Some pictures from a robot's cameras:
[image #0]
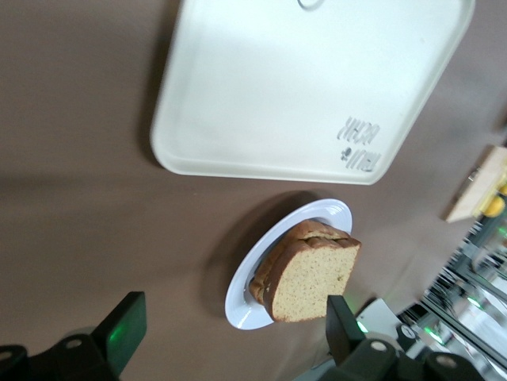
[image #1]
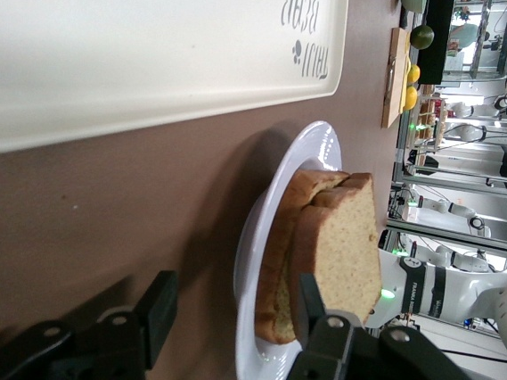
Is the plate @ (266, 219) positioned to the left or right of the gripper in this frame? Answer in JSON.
{"result": "right"}
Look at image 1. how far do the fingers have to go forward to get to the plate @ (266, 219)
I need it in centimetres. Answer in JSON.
{"result_cm": 3.3}
